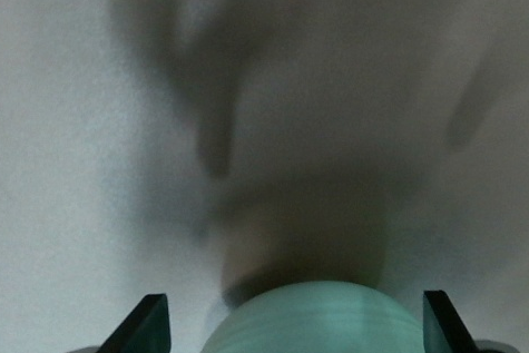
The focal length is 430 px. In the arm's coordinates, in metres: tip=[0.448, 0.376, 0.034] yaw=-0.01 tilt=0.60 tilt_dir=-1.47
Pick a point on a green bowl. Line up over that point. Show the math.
Green bowl: at (302, 349)
Going straight down, the gripper lands at: (295, 219)
Offset right in the picture ≈ 0.001 m
Offset up in the picture ≈ -0.012 m
Picture right, in the arm's axes = (cos(yaw), sin(yaw)) = (cos(-0.01), sin(-0.01)) = (1.000, -0.010)
Picture up, in the arm's axes = (-sin(yaw), cos(yaw)) = (0.010, 1.000)
Move = offset right · picture right + offset up · picture up = 0.001 · (1.000, -0.010) + (-0.012) · (0.010, 1.000) = (0.001, -0.012) m
New position = tip + move = (0.448, 0.376) + (0.001, -0.012) = (0.449, 0.364) m
Distance to move = √(0.001² + (-0.012)²) = 0.012 m
Lined up before moving (within 0.02 m)? 0.012 < 0.02, so yes
